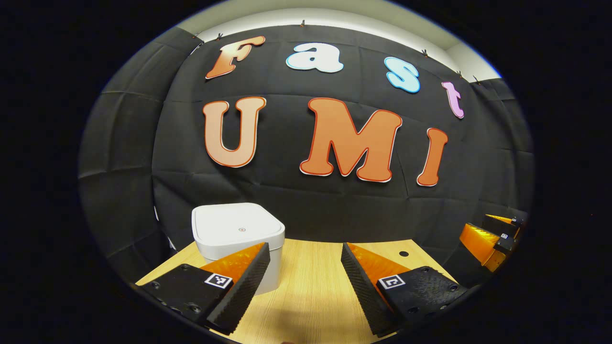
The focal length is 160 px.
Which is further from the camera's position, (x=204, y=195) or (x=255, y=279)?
(x=204, y=195)

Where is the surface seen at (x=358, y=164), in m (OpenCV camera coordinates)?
(0.195, -0.040, 0.537)

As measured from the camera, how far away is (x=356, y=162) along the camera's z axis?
53.2 centimetres

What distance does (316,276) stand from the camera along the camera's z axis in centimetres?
41.5

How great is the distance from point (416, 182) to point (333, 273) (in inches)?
21.23

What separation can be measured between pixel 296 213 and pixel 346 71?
707 millimetres

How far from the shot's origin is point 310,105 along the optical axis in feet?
1.649

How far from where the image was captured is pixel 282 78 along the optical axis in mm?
503

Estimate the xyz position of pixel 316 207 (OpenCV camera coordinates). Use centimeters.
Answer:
(4.4, 15.4, 58.8)

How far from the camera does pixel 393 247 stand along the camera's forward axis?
565mm

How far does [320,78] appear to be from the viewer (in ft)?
1.602

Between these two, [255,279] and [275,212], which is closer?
[255,279]

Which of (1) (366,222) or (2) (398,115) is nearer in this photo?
(2) (398,115)

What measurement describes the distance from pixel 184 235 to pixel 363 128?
3.764 ft

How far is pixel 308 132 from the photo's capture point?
0.531 metres

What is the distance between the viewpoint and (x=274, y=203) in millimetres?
594

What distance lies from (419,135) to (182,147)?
111.3cm

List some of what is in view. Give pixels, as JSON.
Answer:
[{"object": "wooden desktop", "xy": [311, 291]}, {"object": "white square garbage bin", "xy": [237, 239]}]
